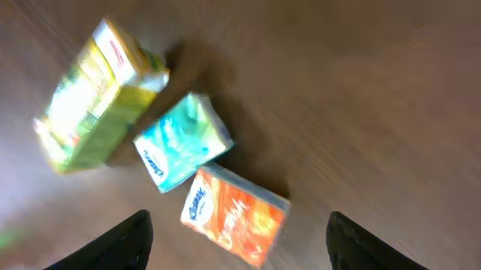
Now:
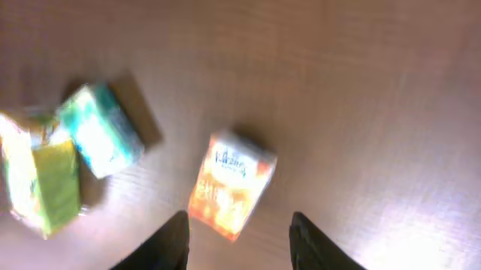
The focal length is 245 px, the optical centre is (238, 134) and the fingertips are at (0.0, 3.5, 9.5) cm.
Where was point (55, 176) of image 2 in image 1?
[115, 119]
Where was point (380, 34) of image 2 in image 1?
out of view
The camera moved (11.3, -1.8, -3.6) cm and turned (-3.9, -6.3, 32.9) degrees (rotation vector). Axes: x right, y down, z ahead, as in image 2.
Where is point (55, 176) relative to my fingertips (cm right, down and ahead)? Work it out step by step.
Match in image 1: (115, 119)
Lens distortion: small
Corrected for the turn = (115, 119) rotated by (3.9, 6.3, -32.9) degrees = (152, 163)
Disparity in x = 152 − 55 = 97 px
Pixels from centre = 152 − 238 = -86 px
Depth = (focal length × move right − pixels from centre × move ahead) ÷ disparity = (245 × 11.3 − (-86) × (-3.6)) ÷ 97 = (2768.5 − 309.6) ÷ 97 = 2458.9 ÷ 97 = 25.3 cm
Right of the camera ≈ -19.1 cm
Down from the camera ≈ 4.5 cm
Offset = (right, down, depth) − fingertips = (-19.1, 4.5, 25.3) − (0.0, 3.5, 9.5) = (-19.1, 1.0, 15.8) cm
If I closed now, would that point be between the fingertips? no
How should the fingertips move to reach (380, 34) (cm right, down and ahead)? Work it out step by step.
Match in image 1: out of view, so can't triangulate
Estimated depth ≈ 15.8 cm
Right of the camera ≈ 9.3 cm
Down from the camera ≈ -6.5 cm
Offset = (right, down, depth) − fingertips = (9.3, -6.5, 15.8) − (0.0, 3.5, 9.5) = (9.3, -10.0, 6.3) cm
If I closed now, would that point be between the fingertips? no
